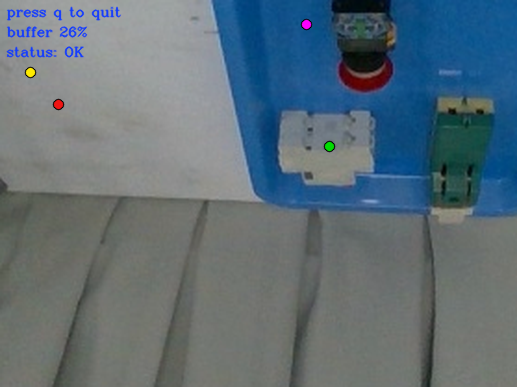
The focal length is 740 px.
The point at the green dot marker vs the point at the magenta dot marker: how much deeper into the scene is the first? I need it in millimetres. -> 80 mm.
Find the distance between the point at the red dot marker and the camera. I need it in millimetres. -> 643 mm.
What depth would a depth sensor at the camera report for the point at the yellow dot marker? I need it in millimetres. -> 606 mm.
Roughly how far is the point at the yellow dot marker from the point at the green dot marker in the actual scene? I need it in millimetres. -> 241 mm.
